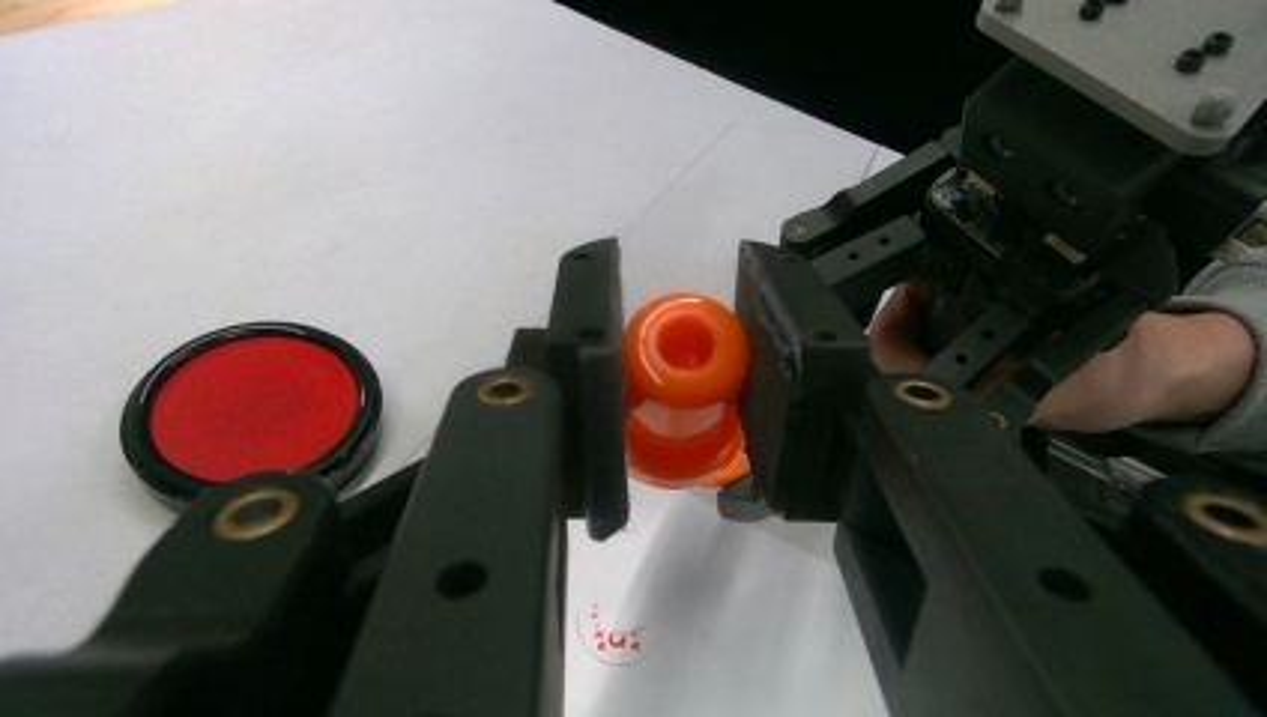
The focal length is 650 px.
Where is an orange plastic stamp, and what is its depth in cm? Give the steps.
Position in the image: (682, 336)
Endpoints: (687, 294), (687, 485)
Apparent span = 485 - 294 = 191 px
Physical span ≈ 3.0 cm
Distance from the camera = focal length × physical span / apparent span = 650 × 3.0 / 191 = 10.2 cm
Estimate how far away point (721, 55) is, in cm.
56.5
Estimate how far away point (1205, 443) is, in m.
0.232
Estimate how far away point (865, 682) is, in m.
0.193
